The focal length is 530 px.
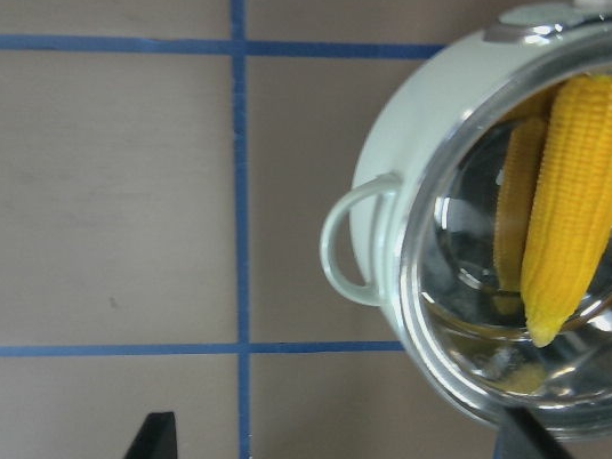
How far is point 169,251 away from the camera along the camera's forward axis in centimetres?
40.0

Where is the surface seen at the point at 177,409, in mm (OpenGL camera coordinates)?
(-111, -155, -453)

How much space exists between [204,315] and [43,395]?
156 mm

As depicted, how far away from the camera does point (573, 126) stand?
29.5 cm

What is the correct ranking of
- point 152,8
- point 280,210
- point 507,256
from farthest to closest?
1. point 280,210
2. point 507,256
3. point 152,8

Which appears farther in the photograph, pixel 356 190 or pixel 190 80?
pixel 190 80

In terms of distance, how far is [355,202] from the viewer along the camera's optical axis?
0.944 ft

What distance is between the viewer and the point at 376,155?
32.0 centimetres

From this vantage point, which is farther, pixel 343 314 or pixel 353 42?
pixel 343 314

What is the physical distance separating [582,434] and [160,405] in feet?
1.053

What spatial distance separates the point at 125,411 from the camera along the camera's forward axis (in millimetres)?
449

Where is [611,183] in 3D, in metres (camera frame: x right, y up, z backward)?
(0.175, 0.027, -0.306)

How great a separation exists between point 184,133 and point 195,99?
2.5 centimetres

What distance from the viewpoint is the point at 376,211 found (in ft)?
0.927

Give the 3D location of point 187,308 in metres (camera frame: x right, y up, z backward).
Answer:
(-0.094, -0.063, -0.418)

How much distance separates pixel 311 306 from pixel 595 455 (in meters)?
0.318

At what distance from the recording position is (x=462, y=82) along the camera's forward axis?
0.258 metres

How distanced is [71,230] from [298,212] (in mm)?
169

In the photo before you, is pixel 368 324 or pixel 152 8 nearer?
pixel 152 8

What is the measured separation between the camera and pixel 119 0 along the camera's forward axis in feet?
1.098

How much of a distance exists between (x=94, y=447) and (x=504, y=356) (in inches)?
13.84

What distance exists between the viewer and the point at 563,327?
0.373m

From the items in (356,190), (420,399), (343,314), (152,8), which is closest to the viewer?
(356,190)
